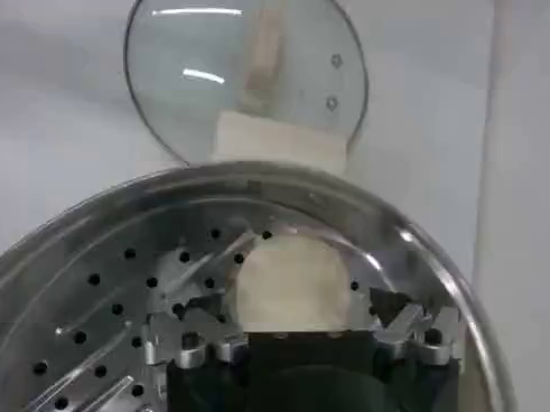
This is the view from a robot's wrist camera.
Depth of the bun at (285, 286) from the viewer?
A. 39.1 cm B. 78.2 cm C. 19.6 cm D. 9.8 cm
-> C
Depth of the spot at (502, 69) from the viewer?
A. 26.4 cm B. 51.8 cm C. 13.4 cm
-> B
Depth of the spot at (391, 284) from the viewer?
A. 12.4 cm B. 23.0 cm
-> B
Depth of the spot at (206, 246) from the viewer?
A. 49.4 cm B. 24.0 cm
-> B
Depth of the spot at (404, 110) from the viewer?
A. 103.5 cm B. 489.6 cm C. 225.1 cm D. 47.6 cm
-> D
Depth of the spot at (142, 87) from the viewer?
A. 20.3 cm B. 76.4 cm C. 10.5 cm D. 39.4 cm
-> D
